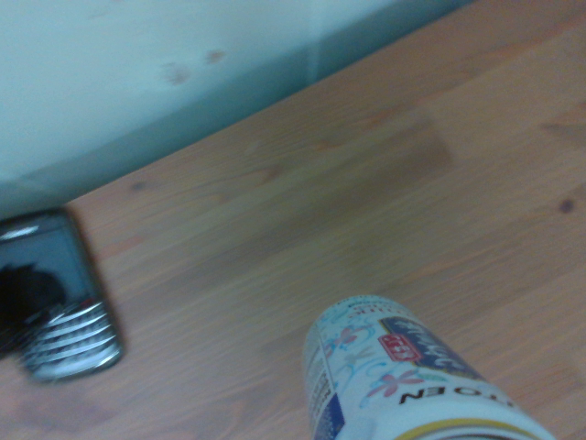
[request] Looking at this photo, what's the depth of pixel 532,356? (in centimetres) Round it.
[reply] Around 35 cm
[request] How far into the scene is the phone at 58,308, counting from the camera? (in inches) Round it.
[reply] Around 14 in
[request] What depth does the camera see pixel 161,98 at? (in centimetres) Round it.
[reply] Around 40 cm
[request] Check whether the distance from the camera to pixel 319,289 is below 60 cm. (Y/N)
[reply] Y
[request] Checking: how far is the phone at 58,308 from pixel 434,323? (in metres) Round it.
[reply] Around 0.24 m
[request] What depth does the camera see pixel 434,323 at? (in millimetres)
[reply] Around 353 mm
